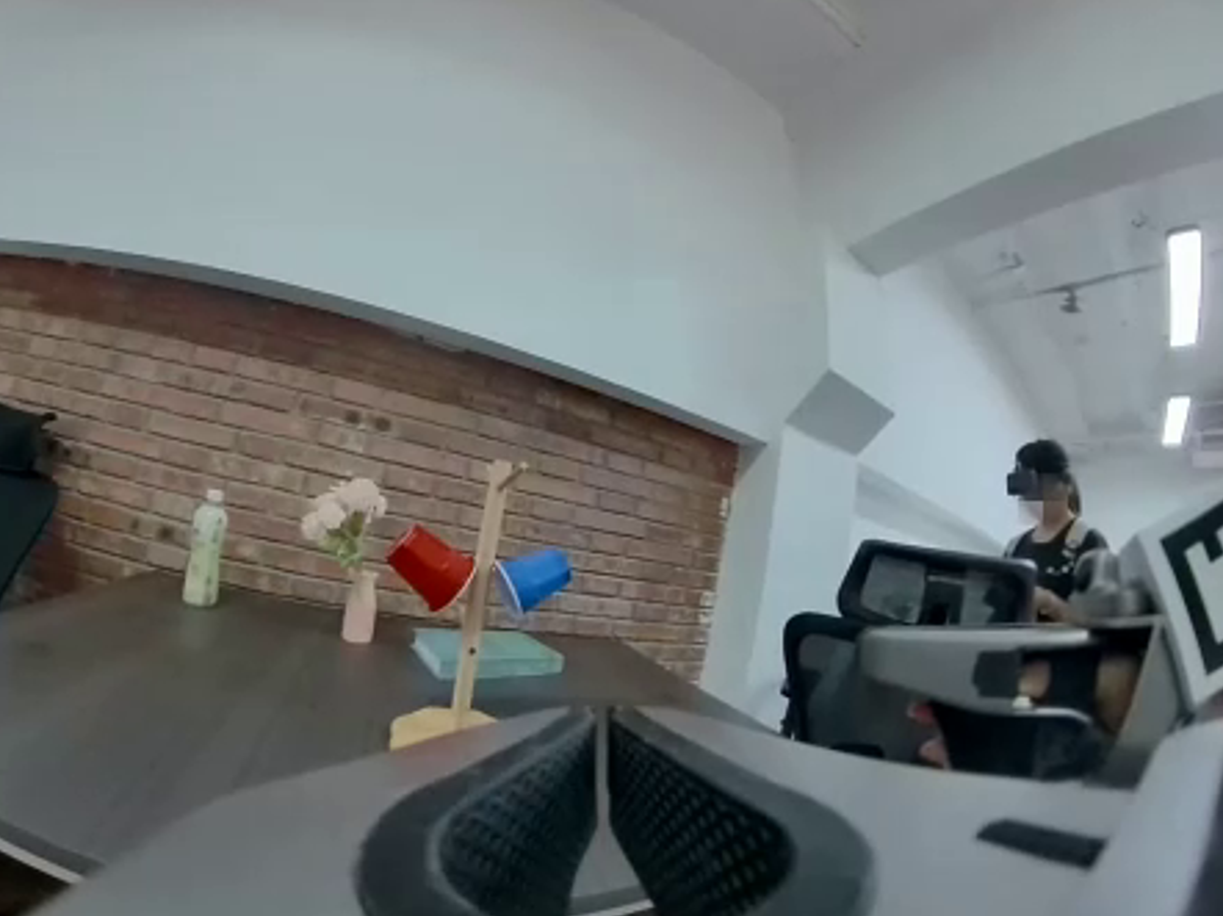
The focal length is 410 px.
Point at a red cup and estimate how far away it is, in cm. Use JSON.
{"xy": [427, 563], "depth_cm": 40.2}
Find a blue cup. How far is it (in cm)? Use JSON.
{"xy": [538, 576], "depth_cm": 45.8}
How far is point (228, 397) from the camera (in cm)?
77.1
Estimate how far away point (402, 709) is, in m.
0.487
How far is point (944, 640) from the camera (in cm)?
13.0
